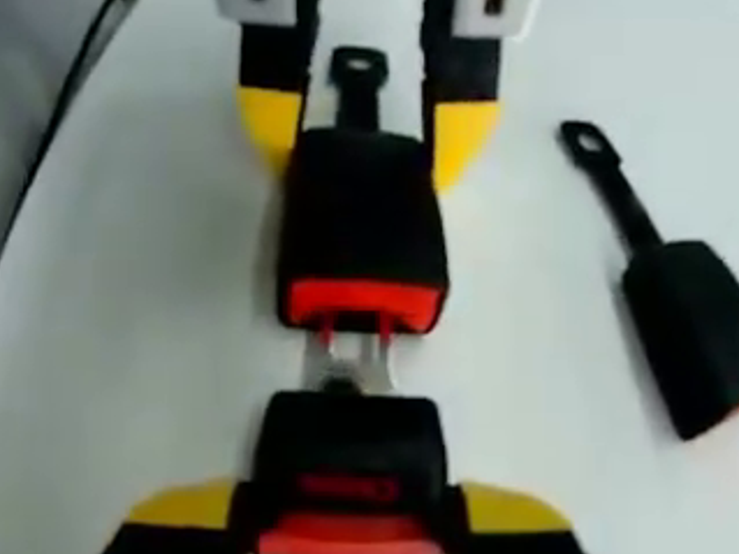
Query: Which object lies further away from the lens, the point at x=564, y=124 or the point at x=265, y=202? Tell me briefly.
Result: The point at x=564, y=124.
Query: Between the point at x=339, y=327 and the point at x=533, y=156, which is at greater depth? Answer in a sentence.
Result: The point at x=533, y=156 lies farther out.
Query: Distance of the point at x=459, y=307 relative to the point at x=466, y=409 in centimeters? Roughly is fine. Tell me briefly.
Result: Approximately 4 cm.
